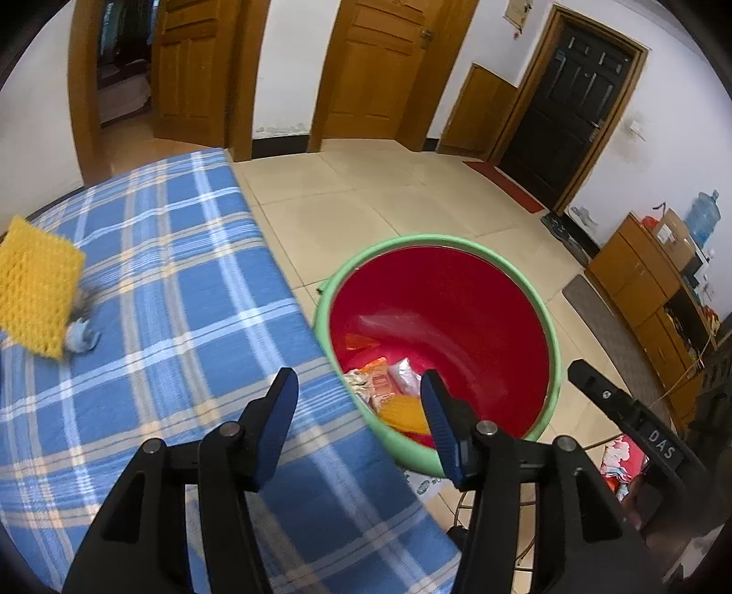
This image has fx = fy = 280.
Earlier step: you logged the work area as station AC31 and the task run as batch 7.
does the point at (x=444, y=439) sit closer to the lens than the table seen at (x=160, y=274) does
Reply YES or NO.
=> YES.
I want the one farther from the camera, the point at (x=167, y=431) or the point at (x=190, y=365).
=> point at (x=190, y=365)
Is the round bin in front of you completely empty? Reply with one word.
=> No
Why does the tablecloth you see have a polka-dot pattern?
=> It doesn't; it's plaid.
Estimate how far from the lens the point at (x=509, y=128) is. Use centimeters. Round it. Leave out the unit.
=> 205
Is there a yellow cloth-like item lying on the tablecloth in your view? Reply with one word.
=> Yes
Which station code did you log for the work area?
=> The work area was logged as station AC31.
